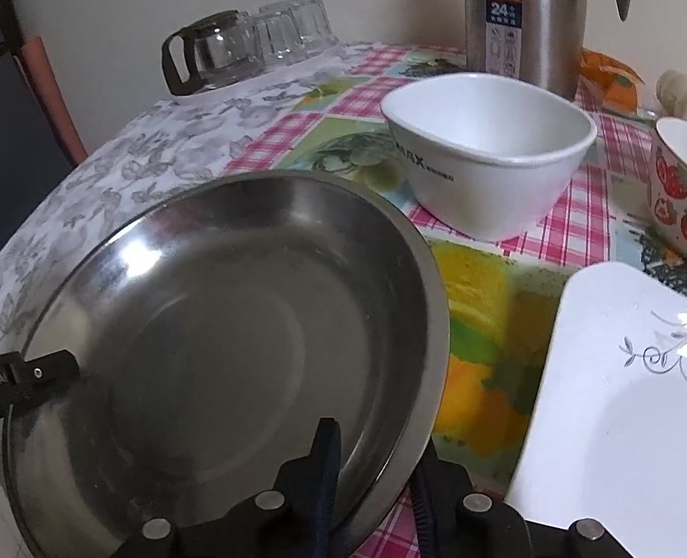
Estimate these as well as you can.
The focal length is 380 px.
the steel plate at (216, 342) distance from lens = 18 centimeters
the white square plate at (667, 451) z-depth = 10 centimeters
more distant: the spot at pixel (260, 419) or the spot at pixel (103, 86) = the spot at pixel (103, 86)
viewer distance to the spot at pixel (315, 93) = 38 centimeters
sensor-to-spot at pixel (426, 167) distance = 18 centimeters
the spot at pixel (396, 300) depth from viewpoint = 15 centimeters
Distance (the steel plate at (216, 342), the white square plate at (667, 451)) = 22 centimeters
